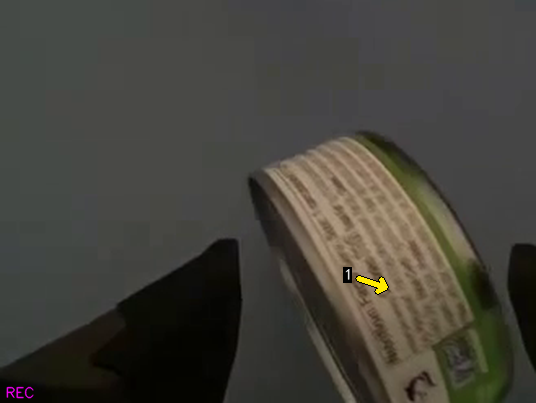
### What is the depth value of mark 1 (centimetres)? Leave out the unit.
10.8

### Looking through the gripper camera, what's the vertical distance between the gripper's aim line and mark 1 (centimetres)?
down: 0.3

